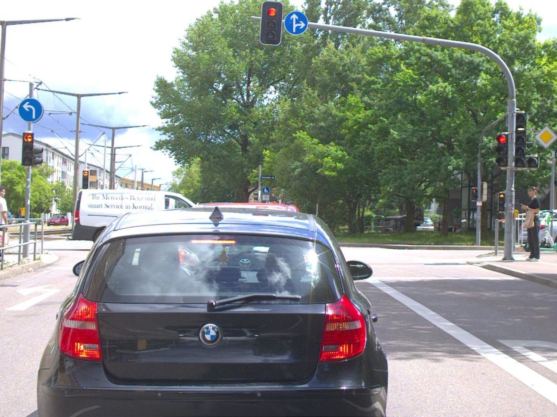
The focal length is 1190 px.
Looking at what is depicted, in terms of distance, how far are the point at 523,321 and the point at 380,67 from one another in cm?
5458

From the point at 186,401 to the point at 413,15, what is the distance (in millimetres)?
67687

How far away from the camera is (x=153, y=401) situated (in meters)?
5.21

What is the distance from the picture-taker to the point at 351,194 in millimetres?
68589

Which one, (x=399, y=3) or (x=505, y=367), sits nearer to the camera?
(x=505, y=367)

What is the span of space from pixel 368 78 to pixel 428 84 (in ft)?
28.7

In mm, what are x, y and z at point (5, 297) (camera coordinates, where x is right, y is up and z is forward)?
(-4034, -1316, 17635)

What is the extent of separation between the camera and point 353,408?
537cm

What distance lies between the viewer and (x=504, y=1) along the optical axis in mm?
59735

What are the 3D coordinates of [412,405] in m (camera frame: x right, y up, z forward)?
(0.99, -1.44, 8.79)

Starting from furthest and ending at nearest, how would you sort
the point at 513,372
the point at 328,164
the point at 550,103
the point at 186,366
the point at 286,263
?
1. the point at 328,164
2. the point at 550,103
3. the point at 513,372
4. the point at 286,263
5. the point at 186,366

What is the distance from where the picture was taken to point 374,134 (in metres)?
63.9

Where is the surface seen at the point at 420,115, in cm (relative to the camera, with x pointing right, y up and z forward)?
(702, 459, 5904)

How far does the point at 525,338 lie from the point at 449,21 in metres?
47.3

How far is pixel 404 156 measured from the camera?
202 feet

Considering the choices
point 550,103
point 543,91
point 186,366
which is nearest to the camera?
point 186,366

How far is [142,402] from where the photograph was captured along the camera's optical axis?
17.1 ft

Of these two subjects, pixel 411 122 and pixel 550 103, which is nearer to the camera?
pixel 411 122

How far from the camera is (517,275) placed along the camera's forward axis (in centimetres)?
2458

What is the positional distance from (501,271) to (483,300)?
300 inches

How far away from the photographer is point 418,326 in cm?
1451

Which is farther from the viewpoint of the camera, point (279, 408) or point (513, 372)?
point (513, 372)

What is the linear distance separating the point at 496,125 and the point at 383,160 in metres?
9.00
